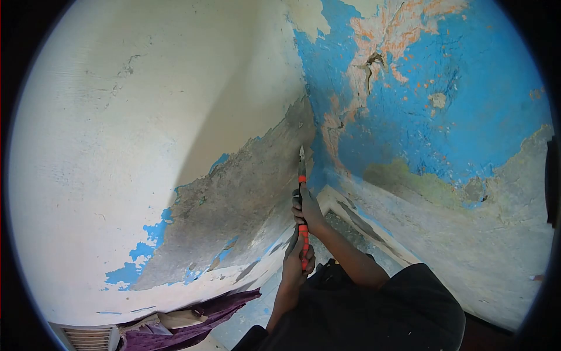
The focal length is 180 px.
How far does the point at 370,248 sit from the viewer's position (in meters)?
1.678

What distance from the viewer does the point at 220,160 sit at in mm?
295

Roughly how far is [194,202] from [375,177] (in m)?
0.464

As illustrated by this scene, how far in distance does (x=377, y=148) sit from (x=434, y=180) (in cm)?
14.5

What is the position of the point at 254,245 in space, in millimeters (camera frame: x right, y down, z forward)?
(-127, 263, 711)

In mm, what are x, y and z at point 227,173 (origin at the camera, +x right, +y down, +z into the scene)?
(-107, -16, 329)

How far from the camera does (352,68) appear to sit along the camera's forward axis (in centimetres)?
21.6

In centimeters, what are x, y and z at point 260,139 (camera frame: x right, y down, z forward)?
(-4.7, -8.3, 34.4)

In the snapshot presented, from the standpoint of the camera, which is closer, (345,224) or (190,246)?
(190,246)

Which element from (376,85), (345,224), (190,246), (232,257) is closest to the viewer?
(376,85)

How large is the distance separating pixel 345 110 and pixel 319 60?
4.56 inches

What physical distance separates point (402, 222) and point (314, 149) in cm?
43.6

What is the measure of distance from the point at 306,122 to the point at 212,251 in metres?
0.436

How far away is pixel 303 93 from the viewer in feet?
1.151

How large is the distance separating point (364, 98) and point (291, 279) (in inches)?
15.61

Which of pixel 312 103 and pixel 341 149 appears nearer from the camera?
pixel 312 103

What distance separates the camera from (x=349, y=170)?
581 millimetres

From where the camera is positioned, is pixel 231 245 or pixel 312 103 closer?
pixel 312 103

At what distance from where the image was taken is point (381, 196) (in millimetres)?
546

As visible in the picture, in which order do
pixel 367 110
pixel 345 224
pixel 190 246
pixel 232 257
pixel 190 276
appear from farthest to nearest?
pixel 345 224 → pixel 232 257 → pixel 190 276 → pixel 190 246 → pixel 367 110

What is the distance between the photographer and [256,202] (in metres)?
0.495

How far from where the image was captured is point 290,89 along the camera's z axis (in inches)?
12.33

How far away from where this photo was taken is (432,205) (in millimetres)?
325
